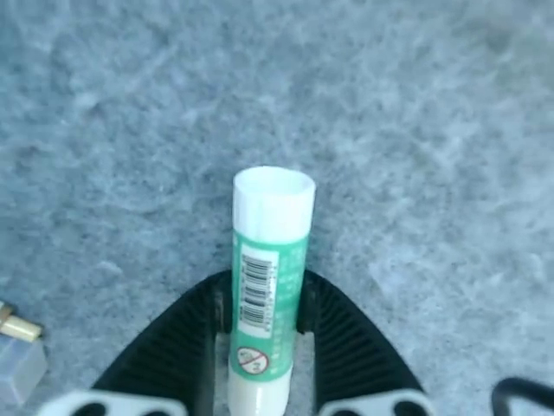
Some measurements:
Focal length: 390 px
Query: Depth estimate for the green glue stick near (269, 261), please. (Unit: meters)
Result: 0.096 m
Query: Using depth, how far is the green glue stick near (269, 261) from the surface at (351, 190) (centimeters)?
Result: 2.8 cm
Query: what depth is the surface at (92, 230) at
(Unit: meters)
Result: 0.108 m
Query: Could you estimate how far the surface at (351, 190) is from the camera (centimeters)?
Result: 10.1 cm
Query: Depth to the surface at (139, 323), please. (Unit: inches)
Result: 4.9 in
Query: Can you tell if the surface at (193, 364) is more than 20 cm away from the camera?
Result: no
